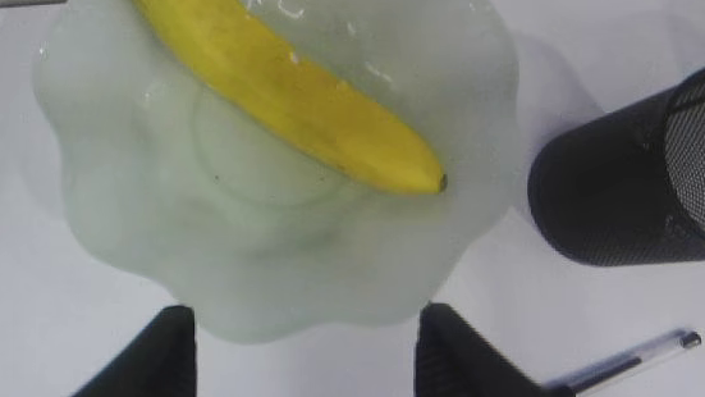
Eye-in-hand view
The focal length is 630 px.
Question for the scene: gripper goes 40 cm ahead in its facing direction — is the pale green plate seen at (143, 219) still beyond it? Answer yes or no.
no
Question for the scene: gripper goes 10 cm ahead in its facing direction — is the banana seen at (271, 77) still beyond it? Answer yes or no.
yes
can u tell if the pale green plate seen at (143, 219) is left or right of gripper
left
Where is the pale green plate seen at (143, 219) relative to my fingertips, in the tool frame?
left: 7.7 cm / down: 5.2 cm / forward: 17.6 cm
